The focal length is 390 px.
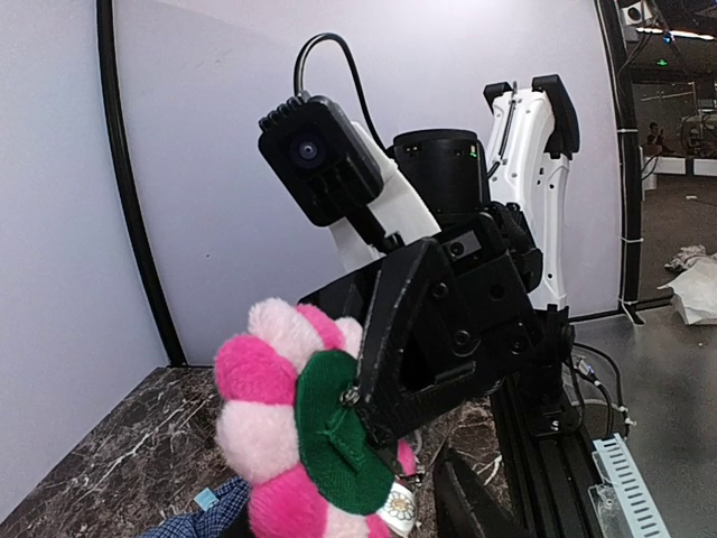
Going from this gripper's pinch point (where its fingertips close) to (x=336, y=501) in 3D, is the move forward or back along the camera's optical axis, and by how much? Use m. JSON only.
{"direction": "back", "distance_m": 0.023}

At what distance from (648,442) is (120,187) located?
1045mm

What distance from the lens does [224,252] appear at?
766mm

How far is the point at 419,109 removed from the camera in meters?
0.615

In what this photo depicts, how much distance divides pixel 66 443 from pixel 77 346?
0.186m

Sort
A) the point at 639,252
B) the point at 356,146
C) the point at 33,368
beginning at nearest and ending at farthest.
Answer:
the point at 356,146 → the point at 33,368 → the point at 639,252

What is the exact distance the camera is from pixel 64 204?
0.588 m

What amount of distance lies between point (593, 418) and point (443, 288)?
43.8 cm

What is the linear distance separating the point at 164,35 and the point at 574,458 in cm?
101.1

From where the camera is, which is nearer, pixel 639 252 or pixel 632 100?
pixel 632 100

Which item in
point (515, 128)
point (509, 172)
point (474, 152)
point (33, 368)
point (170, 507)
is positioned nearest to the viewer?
point (170, 507)

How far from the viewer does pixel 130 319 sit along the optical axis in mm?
749

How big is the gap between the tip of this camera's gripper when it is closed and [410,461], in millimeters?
16

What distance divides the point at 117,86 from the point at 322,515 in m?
0.932

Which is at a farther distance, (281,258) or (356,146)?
(281,258)

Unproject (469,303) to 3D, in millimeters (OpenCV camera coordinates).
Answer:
(49, 15, 158)

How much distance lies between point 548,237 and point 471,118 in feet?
0.947

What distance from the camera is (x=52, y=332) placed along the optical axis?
1.762 ft

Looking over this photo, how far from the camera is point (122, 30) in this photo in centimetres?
64.9

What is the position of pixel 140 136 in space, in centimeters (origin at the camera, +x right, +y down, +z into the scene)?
(-46.5, -28.6, 72.0)

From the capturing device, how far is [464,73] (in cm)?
58.1

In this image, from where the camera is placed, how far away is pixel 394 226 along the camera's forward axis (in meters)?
0.181

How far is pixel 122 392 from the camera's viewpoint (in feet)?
2.251

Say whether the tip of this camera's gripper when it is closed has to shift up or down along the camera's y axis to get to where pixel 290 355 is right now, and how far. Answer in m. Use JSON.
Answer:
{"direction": "up", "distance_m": 0.035}

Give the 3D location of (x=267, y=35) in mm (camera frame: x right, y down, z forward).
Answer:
(-160, -430, 614)

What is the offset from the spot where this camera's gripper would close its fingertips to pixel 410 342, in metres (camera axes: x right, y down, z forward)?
(0.020, -0.024, 0.057)

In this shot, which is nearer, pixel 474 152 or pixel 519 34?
pixel 474 152
